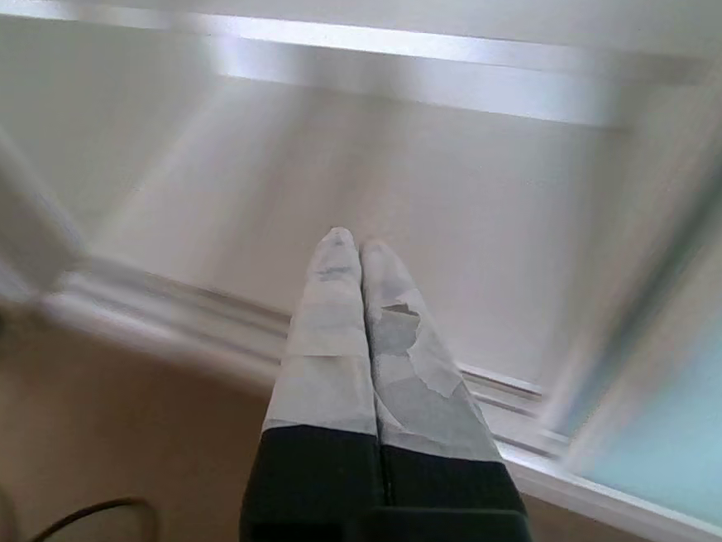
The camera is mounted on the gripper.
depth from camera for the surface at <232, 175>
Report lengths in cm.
Close to 90.1 centimetres.

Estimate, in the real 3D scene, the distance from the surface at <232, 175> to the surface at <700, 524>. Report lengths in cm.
About 79.0 centimetres, straight-line.

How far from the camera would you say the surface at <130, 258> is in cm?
That's 83.7 centimetres.

